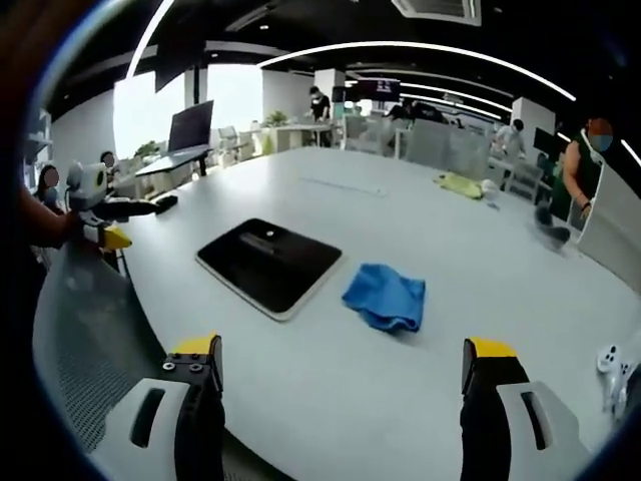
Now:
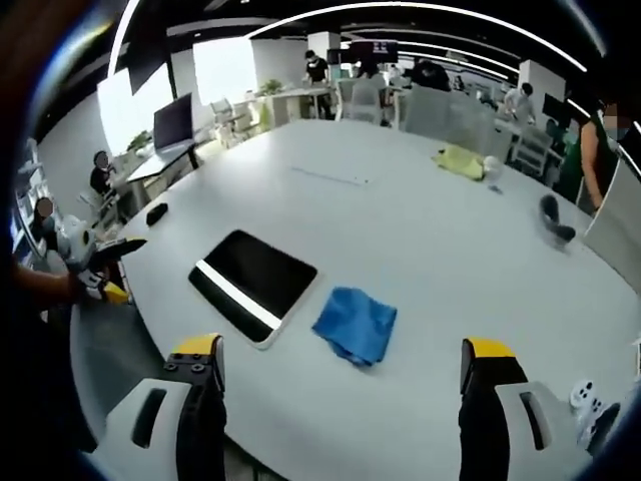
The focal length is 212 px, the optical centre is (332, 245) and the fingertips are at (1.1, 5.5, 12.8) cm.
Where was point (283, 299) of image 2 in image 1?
[308, 274]
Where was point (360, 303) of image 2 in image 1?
[388, 275]
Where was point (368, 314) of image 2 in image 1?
[399, 284]
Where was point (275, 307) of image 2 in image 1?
[299, 281]
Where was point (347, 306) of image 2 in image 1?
[376, 277]
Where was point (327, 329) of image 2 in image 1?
[358, 298]
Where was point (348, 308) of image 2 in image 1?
[377, 279]
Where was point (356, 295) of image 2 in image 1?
[383, 269]
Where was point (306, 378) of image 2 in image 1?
[337, 349]
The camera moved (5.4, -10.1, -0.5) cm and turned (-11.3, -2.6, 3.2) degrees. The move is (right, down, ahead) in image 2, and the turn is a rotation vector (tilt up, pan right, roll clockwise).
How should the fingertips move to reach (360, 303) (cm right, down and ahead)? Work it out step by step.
In image 1: (388, 275)
Lens distortion: small
With the camera's turn undone = (388, 275) rotated by (11.3, 2.6, -3.2) degrees = (398, 230)
Parallax in y = 230 - 303 = -73 px
Pixels from centre = 230 - 245 = -15 px
Depth = (focal length · move down - pixels from centre · move ahead) / parallax = (212 · (-10.1) - (-15) · (-0.5)) / (-73) = (-2141.2 - 7.5) / (-73) = -2148.7 / (-73) = 29.4 cm
Right of the camera ≈ 3.9 cm
Down from the camera ≈ 8.3 cm
From the fingertips = (right, down, depth) - fingertips = (3.9, 8.3, 29.4) - (1.1, 5.5, 12.8) = (2.8, 2.8, 16.6) cm
Would closing now pinch that exact spot? no
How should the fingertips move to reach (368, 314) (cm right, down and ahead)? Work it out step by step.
In image 1: (399, 284)
Lens distortion: small
With the camera's turn undone = (399, 284) rotated by (11.3, 2.6, -3.2) degrees = (410, 238)
Parallax in y = 238 - 314 = -76 px
Pixels from centre = 238 - 245 = -7 px
Depth = (focal length · move down - pixels from centre · move ahead) / parallax = (212 · (-10.1) - (-7) · (-0.5)) / (-76) = (-2141.2 - 3.5) / (-76) = -2144.7 / (-76) = 28.2 cm
Right of the camera ≈ 4.9 cm
Down from the camera ≈ 9.7 cm
From the fingertips = (right, down, depth) - fingertips = (4.9, 9.7, 28.2) - (1.1, 5.5, 12.8) = (3.8, 4.2, 15.4) cm
Would closing now pinch that exact spot? no
